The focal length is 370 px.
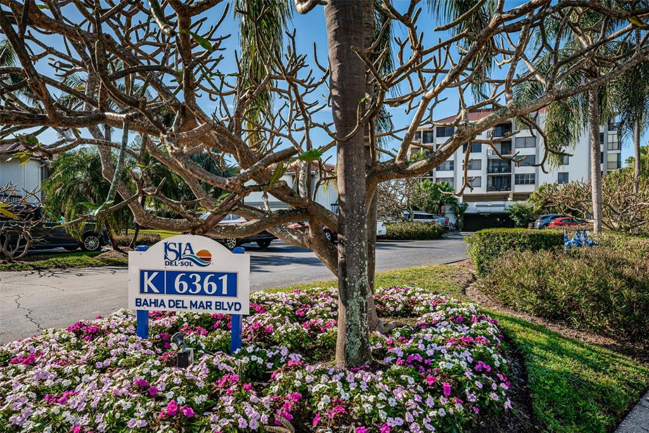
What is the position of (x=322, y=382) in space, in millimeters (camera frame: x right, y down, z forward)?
(-17, 1300, 2924)

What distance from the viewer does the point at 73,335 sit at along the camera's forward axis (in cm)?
409

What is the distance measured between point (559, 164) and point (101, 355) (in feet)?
34.7

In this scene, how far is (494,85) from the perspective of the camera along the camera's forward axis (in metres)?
5.18

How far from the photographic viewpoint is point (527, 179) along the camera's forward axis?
44.6 meters

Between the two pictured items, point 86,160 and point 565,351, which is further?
point 86,160

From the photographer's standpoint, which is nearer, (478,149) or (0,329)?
(0,329)

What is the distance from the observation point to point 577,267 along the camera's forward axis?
5.56 meters

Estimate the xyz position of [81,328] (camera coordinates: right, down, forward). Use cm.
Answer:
(-279, 128, 429)

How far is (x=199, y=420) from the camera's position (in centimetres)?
254

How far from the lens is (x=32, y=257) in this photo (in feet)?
41.0

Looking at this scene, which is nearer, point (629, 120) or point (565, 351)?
point (565, 351)

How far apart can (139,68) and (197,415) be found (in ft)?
7.51

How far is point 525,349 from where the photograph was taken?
4305 millimetres

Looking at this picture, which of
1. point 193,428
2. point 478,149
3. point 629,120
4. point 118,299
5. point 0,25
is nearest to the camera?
point 0,25

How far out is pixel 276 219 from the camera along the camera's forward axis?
351 centimetres

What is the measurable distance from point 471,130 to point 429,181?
33.2m

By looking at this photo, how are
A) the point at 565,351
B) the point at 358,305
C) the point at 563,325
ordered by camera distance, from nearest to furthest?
the point at 358,305, the point at 565,351, the point at 563,325

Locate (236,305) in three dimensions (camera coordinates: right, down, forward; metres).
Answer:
(-0.85, 0.86, 3.61)

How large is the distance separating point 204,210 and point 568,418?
376 cm

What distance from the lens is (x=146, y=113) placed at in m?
2.33

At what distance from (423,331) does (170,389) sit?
2624 mm

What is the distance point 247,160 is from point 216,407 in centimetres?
199
